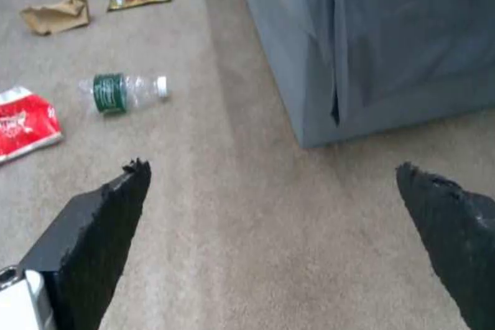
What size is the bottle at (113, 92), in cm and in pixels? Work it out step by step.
Real size: about 17.2 cm
Endpoints: (83, 94), (168, 90)
Size in pixels = sqrt((168 - 83)^2 + (94 - 90)^2) = 85 px
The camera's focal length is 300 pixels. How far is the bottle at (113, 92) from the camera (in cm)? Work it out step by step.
Distance from the camera = focal length * real size / size in pixels = 300 * 17.2 / 85 = 60.7 cm
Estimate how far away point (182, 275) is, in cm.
44.3
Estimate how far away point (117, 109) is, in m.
0.649
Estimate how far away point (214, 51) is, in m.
0.786
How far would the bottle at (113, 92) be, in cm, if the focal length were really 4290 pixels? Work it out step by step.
Distance from the camera = focal length * real size / size in pixels = 4290 * 17.2 / 85 = 868.1 cm
